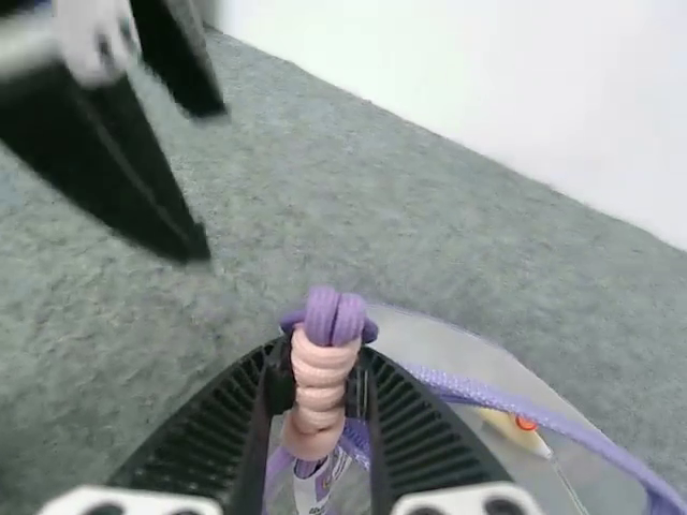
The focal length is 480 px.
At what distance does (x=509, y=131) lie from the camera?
0.510m

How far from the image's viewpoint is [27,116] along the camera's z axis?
0.308ft

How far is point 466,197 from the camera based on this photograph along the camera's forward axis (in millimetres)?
472

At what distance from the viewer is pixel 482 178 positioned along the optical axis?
0.500 m

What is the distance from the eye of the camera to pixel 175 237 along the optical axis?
0.428 feet

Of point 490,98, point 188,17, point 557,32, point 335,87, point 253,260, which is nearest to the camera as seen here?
point 188,17

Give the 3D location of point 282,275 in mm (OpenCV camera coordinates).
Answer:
(-53, 13, 357)

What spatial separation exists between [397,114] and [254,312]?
0.324 meters

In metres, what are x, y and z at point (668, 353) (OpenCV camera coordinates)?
(0.249, 0.076, 0.385)

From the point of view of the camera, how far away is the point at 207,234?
1.208 feet

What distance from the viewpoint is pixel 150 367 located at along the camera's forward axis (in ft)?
0.945

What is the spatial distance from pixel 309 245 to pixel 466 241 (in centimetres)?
14.1

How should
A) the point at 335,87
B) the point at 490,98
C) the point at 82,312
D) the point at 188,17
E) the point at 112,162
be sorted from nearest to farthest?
the point at 112,162 < the point at 188,17 < the point at 82,312 < the point at 490,98 < the point at 335,87

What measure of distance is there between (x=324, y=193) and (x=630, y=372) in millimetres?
282

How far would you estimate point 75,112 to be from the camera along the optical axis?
9.7 centimetres

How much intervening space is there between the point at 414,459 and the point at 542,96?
46.6 cm

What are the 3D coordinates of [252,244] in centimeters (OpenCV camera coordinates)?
(-7.8, -1.1, 37.2)

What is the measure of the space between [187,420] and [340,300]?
0.139 ft

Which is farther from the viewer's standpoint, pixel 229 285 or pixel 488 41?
pixel 488 41

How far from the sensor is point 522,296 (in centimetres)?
39.6

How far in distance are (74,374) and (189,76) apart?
0.643 ft

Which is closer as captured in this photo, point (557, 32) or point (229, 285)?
point (229, 285)

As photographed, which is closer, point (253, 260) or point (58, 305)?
point (58, 305)
